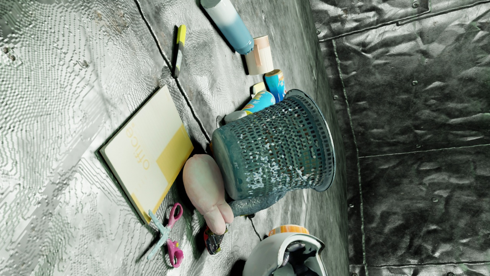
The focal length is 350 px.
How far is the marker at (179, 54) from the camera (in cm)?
70.4
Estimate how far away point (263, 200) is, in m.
0.830
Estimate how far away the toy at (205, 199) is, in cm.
68.5
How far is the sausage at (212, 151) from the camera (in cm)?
80.8
